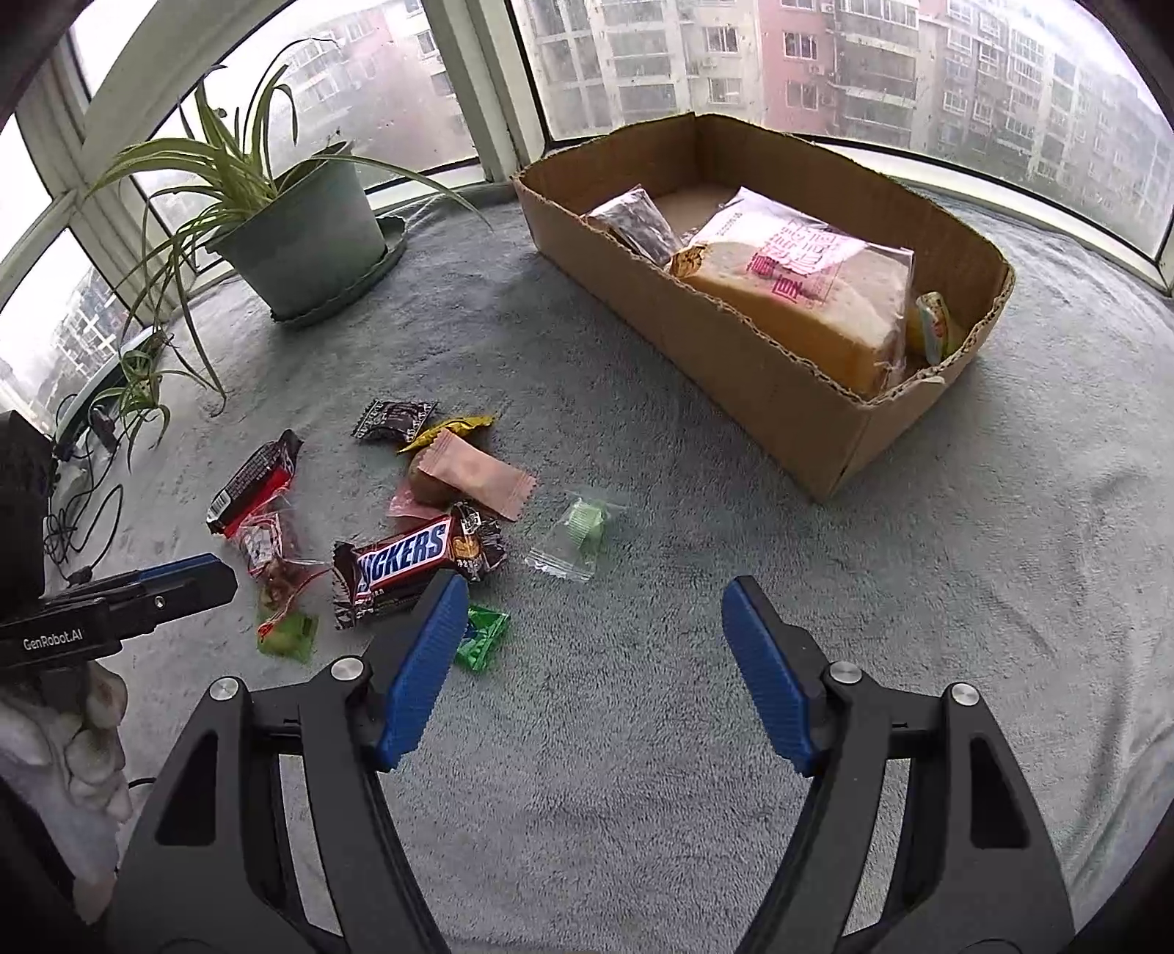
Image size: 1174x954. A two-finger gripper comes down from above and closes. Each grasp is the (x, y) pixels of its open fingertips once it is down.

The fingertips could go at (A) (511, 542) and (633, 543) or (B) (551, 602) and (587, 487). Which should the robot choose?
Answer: B

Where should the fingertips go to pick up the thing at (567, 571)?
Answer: [[564, 625], [580, 473]]

